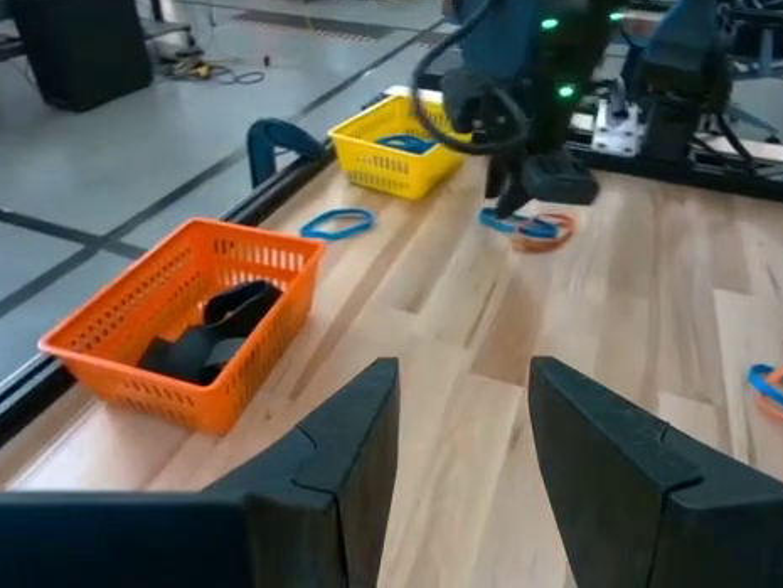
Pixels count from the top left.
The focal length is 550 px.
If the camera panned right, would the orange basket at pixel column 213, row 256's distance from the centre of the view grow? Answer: yes
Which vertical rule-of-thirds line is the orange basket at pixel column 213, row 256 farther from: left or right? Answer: right
